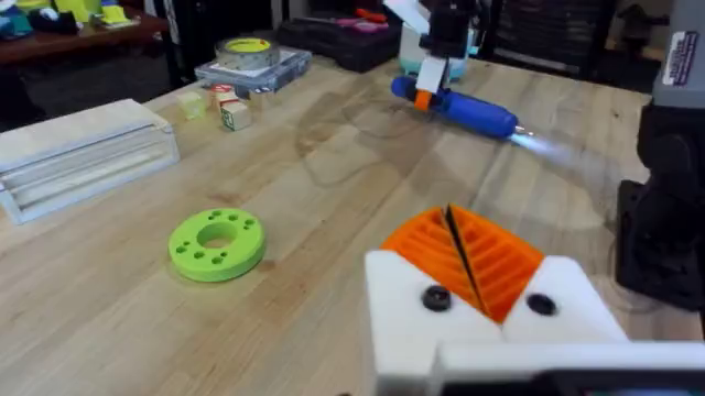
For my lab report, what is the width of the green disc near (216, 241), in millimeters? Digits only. 86
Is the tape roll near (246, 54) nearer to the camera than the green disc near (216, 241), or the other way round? green disc
